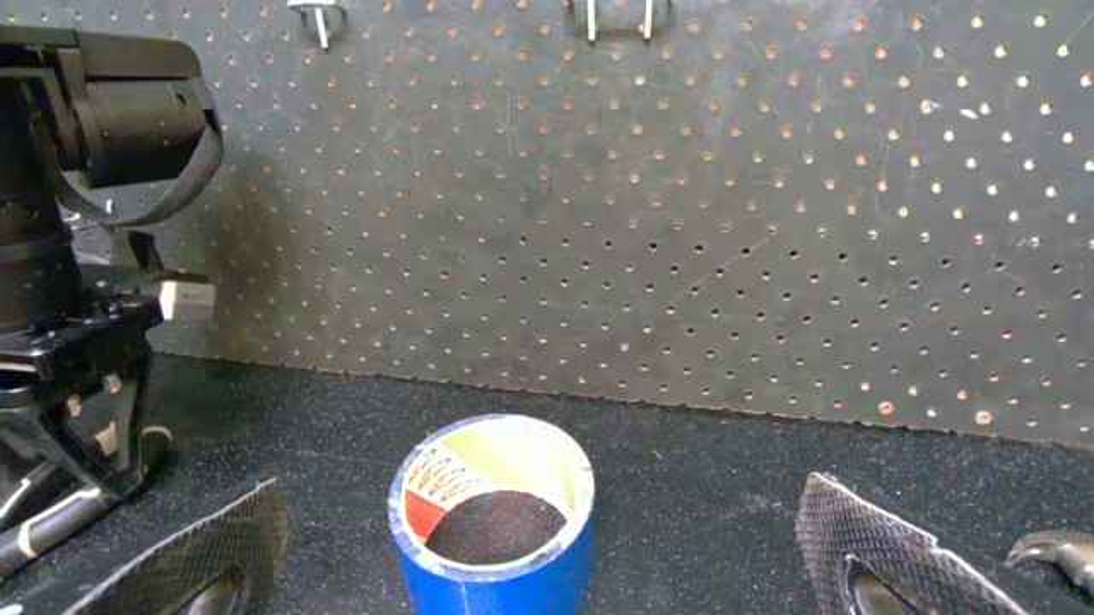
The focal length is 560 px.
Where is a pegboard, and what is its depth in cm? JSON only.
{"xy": [746, 214], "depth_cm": 30.7}
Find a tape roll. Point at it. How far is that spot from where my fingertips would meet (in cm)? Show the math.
Where the fingertips would meet: pixel (545, 484), depth ~ 9.9 cm
Tape roll: pixel (499, 468), depth ~ 29.7 cm
Forward = object depth - fingertip depth = 29.7 - 9.9 = 19.8 cm
Right of the fingertips ~ -2.4 cm
Down from the fingertips ~ 5.2 cm
Total distance = sqrt(forward**2 + right**2 + down**2) = sqrt(19.8**2 + (-2.4)**2 + 5.2**2) = 20.6 cm
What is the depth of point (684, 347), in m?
0.346
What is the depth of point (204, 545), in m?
0.074
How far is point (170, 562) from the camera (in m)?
0.069
